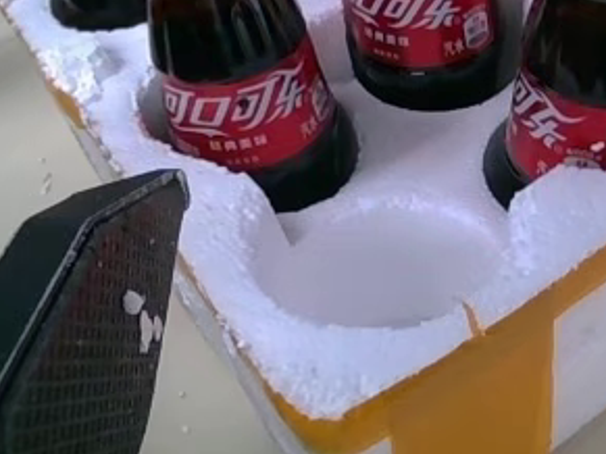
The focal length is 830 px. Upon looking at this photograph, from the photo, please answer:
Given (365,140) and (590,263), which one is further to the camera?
(365,140)

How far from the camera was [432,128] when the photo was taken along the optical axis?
27.2cm

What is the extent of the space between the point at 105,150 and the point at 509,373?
131 mm

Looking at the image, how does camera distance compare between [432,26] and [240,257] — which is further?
[432,26]

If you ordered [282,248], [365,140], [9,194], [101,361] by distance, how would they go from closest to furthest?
1. [101,361]
2. [282,248]
3. [365,140]
4. [9,194]

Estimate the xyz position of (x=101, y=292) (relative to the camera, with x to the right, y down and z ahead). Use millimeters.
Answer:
(-18, 6, 77)

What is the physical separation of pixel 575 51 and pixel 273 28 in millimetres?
83

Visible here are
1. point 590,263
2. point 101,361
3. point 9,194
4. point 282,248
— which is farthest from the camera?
point 9,194

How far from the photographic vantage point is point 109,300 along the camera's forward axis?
7.8cm

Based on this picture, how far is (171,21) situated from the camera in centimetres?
22.6

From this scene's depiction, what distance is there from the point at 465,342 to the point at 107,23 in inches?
7.25

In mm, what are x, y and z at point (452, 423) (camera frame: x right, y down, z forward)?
(36, 46, 197)

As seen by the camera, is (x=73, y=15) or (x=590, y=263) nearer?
(x=590, y=263)

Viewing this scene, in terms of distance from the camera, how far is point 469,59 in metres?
0.273

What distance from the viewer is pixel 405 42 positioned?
269mm

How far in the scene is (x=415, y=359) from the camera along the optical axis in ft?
0.580

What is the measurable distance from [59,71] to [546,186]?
0.163 meters

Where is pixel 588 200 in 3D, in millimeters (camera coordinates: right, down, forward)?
(70, -6, 199)

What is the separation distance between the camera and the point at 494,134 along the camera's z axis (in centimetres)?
26.0

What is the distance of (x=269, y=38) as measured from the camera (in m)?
0.229

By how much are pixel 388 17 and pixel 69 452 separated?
219 millimetres

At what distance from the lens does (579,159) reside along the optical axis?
0.213m

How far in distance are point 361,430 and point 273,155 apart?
9.8cm
